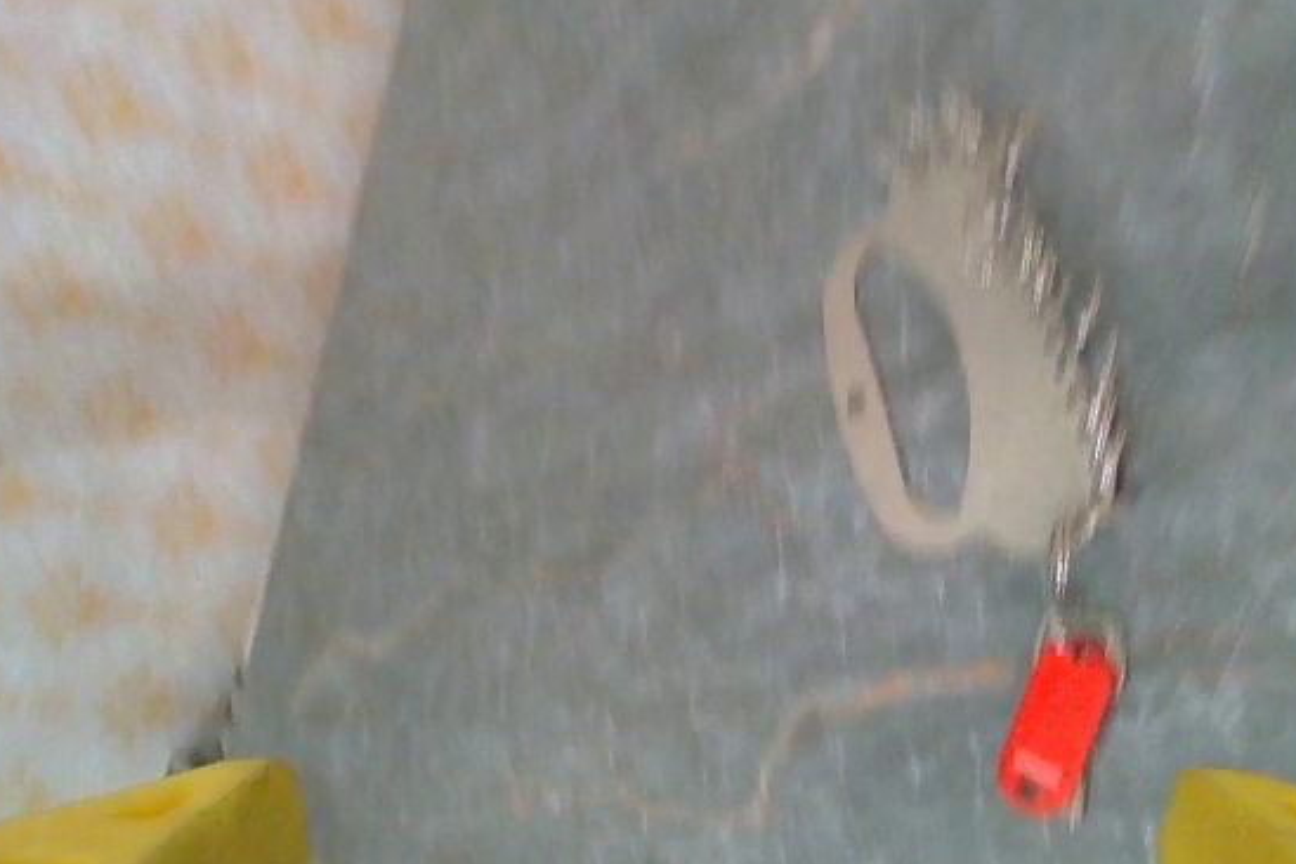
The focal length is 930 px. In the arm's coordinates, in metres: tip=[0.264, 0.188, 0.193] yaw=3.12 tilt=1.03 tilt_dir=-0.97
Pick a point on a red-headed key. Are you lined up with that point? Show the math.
Red-headed key: pixel (1077, 681)
Going straight down, the gripper lands at: (1261, 782)
Offset right in the picture ≈ -0.040 m
Offset up in the picture ≈ 0.025 m
Picture right, in the arm's axes = (cos(yaw), sin(yaw)) = (cos(3.12), sin(3.12)) = (-1.000, 0.022)
Picture up, in the arm's axes = (-sin(yaw), cos(yaw)) = (-0.022, -1.000)
Move = offset right × picture right + offset up × picture up = -0.040 × (-1.000, 0.022) + 0.025 × (-0.022, -1.000) = (0.039, -0.026) m
New position = tip + move = (0.264, 0.188) + (0.039, -0.026) = (0.303, 0.162) m
Length of the move = √(0.039² + (-0.026)²) = 0.047 m
Lined up (within 0.02 m)? 0.047 ≥ 0.02, so no
